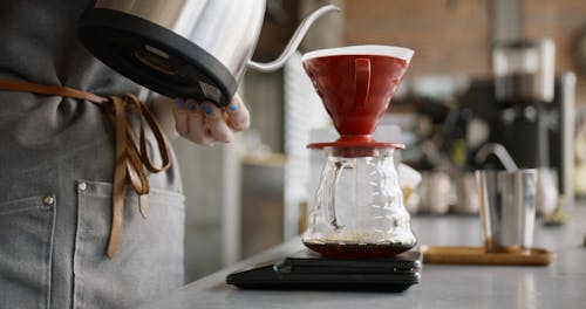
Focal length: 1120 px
In real life, the black scale platform at (332,273) is about 19 centimeters long.
In reality, the red ceramic coffee dripper at (356,89) is 11 centimeters wide.
Between the black scale platform at (332,273) and the red ceramic coffee dripper at (356,89), the distance is 19 centimeters.
